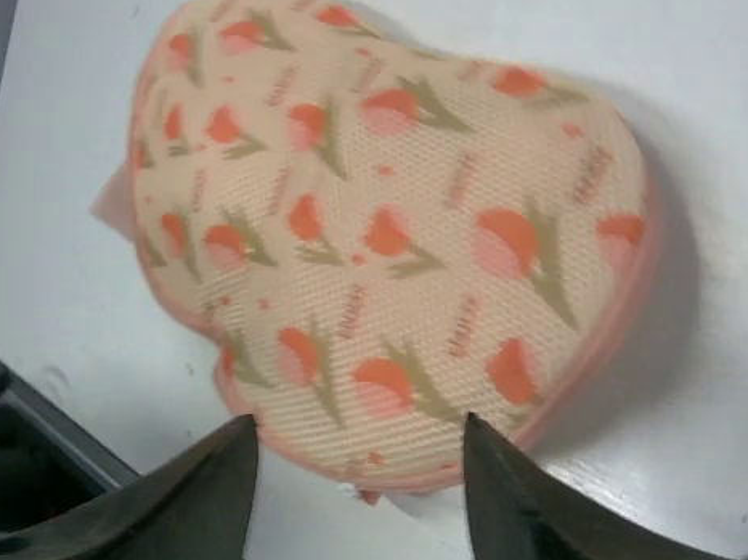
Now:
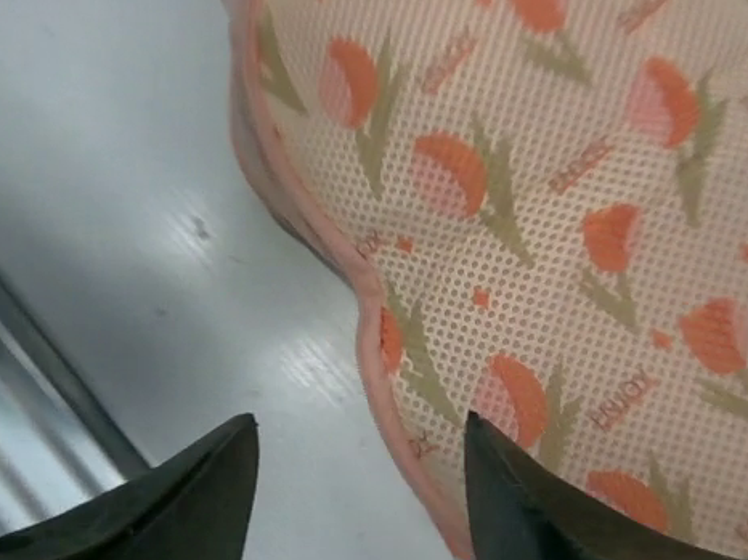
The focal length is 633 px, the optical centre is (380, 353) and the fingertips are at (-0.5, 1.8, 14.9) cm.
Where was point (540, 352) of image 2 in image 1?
[300, 313]
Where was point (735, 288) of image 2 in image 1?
[387, 197]
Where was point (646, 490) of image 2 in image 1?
[388, 361]
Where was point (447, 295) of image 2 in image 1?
[250, 315]
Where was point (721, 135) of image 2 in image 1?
[342, 118]
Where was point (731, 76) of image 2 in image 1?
[343, 82]
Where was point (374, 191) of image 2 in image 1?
[199, 281]
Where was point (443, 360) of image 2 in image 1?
[257, 353]
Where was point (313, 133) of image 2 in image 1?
[171, 272]
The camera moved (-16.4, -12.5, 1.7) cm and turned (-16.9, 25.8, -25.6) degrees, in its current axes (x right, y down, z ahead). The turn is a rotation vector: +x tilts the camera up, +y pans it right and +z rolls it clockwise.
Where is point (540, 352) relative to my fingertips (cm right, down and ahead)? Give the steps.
Same point in image 1: (300, 313)
Lens distortion: small
Corrected for the turn = (300, 313) rotated by (16.9, -25.8, 25.6) degrees = (41, -21)
Disparity in x = 41 - 540 = -499 px
Pixels from centre = 41 - 380 = -339 px
Depth = (focal length · move right - pixels from centre · move ahead) / disparity = (633 · (-16.4) - (-339) · 1.7) / (-499) = (-10381.2 - (-576.3)) / (-499) = -9804.9 / (-499) = 19.6 cm
Right of the camera = (x - centre x) · depth / focal length = (540 - 380) · 19.6 / 633 = 5.0 cm
Down from the camera = (y - centre y) · depth / focal length = (352 - 353) · 19.6 / 633 = 0.0 cm
Offset = (right, down, depth) - fingertips = (5.0, 0.0, 19.6) - (-0.5, 1.8, 14.9) = (5.5, -1.8, 4.7) cm
Would closing now pinch that exact spot? no
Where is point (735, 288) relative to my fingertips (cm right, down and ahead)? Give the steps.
Same point in image 1: (387, 197)
Lens distortion: small
Corrected for the turn = (387, 197) rotated by (16.9, -25.8, 25.6) degrees = (207, -91)
Disparity in x = 207 - 735 = -528 px
Pixels from centre = 207 - 380 = -173 px
Depth = (focal length · move right - pixels from centre · move ahead) / disparity = (633 · (-16.4) - (-173) · 1.7) / (-528) = (-10381.2 - (-294.1)) / (-528) = -10087.1 / (-528) = 19.1 cm
Right of the camera = (x - centre x) · depth / focal length = (735 - 380) · 19.1 / 633 = 10.7 cm
Down from the camera = (y - centre y) · depth / focal length = (288 - 353) · 19.1 / 633 = -2.0 cm
Offset = (right, down, depth) - fingertips = (10.7, -2.0, 19.1) - (-0.5, 1.8, 14.9) = (11.2, -3.8, 4.2) cm
Would closing now pinch that exact spot? no
